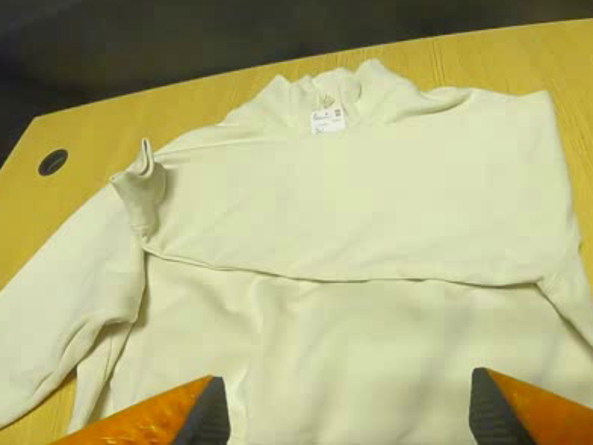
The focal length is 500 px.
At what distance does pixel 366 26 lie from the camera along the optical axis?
0.61m

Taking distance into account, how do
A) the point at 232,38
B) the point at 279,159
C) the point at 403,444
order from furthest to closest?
the point at 232,38 > the point at 279,159 > the point at 403,444

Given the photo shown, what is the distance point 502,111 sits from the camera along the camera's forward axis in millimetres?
461

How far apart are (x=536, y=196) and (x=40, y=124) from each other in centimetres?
82.2

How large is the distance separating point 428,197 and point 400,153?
7.2 centimetres

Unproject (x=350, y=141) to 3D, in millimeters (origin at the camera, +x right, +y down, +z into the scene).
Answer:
(56, -97, 501)

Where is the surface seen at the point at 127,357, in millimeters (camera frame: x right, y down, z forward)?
(-155, 142, 408)

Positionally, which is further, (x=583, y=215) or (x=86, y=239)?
(x=86, y=239)

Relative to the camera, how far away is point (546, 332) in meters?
0.31

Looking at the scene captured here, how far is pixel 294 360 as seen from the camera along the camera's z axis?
341mm

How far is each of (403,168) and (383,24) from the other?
29.1cm

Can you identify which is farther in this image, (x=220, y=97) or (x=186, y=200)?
(x=220, y=97)

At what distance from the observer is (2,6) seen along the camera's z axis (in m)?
0.60

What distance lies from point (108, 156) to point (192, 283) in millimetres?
310

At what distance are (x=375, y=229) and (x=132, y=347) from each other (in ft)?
0.83

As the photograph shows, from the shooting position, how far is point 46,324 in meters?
0.46

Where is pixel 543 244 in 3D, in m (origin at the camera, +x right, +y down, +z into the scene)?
(0.194, 0.024, 0.346)

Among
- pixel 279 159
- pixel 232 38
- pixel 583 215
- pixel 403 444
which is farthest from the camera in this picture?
pixel 232 38

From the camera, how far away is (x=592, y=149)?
40.5 centimetres

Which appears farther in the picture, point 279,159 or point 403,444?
point 279,159

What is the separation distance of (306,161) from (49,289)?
334 mm

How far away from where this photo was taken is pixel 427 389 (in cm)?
30.9

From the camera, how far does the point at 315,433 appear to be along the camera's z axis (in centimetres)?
31.3
